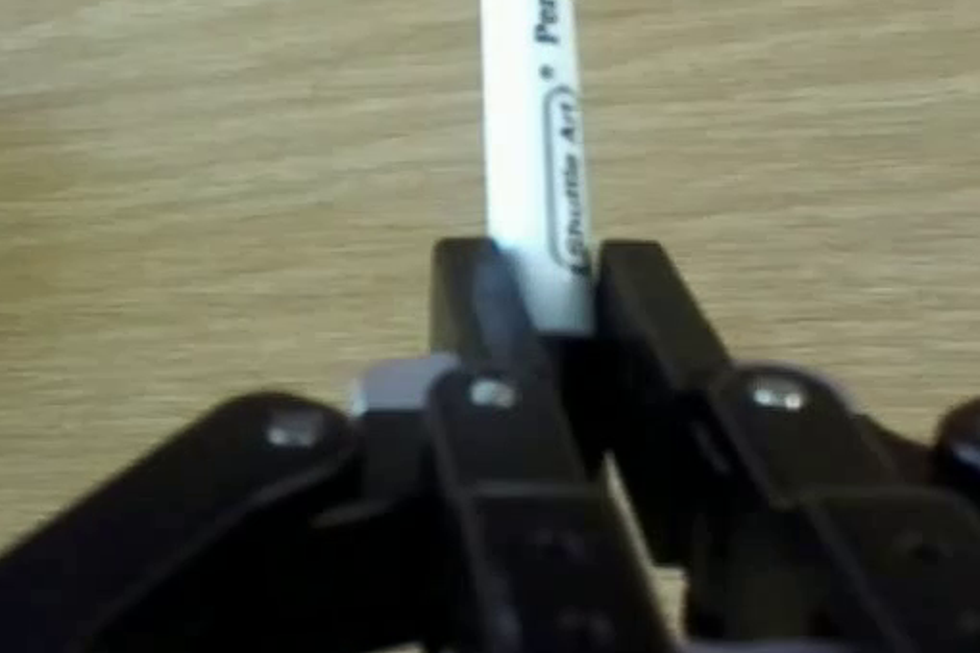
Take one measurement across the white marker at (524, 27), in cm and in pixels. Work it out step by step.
True size: about 1.2 cm
Edges: (482, 30), (576, 24)
Apparent size = sqrt((576 - 482)^2 + (30 - 24)^2) = 94 px
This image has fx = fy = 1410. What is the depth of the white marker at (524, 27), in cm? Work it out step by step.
Distance from the camera = focal length * true size / apparent size = 1410 * 1.2 / 94 = 18.0 cm
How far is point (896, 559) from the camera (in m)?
0.097
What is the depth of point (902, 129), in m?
0.221
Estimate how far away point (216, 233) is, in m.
0.243
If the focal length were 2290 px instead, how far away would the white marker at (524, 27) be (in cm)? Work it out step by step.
Distance from the camera = focal length * true size / apparent size = 2290 * 1.2 / 94 = 29.2 cm
